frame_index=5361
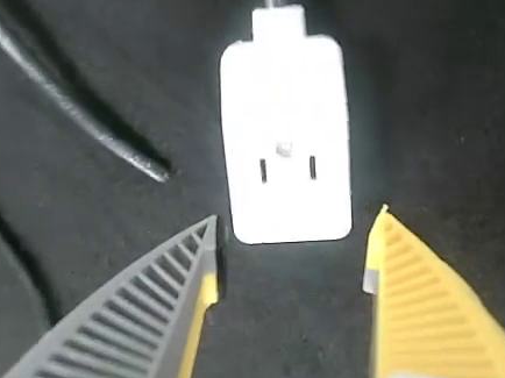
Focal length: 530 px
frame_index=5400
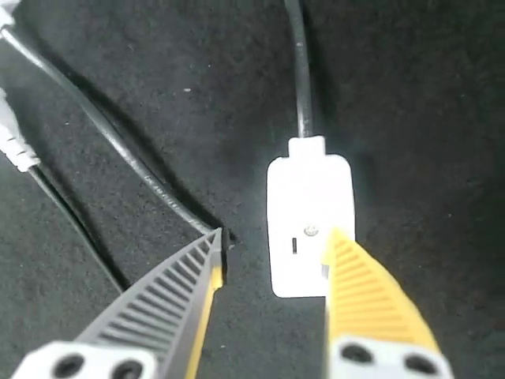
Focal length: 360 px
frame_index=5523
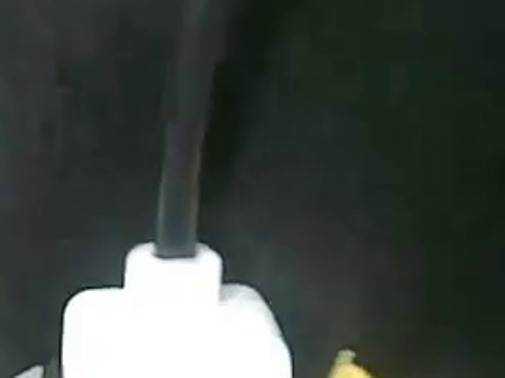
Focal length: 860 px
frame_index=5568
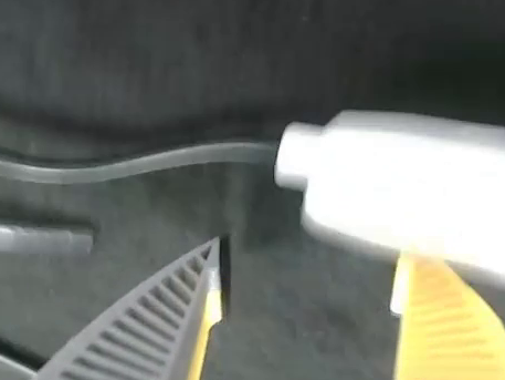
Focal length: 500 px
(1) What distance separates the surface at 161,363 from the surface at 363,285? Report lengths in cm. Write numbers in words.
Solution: six centimetres
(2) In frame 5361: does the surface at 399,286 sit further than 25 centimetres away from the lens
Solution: no
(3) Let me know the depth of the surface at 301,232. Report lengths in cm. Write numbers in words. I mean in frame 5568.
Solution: thirteen centimetres
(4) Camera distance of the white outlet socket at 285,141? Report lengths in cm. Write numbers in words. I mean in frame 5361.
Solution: thirteen centimetres
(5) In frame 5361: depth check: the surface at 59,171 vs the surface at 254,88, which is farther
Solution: the surface at 59,171
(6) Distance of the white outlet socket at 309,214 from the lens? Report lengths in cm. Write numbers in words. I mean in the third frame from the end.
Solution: twelve centimetres
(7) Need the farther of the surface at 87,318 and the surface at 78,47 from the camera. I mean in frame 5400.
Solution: the surface at 87,318
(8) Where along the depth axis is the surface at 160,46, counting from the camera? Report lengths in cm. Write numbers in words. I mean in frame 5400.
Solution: fourteen centimetres
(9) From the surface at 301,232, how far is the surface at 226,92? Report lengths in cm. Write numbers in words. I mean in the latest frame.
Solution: four centimetres
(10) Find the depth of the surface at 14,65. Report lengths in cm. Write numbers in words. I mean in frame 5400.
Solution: fifteen centimetres
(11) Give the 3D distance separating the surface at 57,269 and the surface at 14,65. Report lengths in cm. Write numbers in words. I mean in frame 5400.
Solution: ten centimetres
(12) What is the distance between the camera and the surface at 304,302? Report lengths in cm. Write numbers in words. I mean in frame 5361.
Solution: seventeen centimetres
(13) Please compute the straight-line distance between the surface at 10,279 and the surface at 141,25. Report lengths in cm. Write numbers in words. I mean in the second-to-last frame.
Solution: four centimetres
